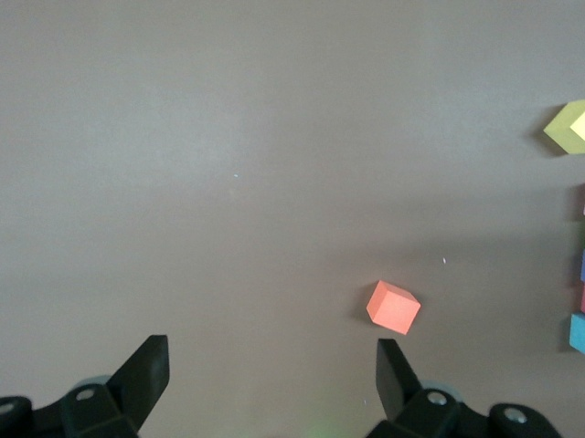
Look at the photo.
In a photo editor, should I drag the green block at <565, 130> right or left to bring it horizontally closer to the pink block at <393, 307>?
left
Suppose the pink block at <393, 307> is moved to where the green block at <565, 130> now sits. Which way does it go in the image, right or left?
right
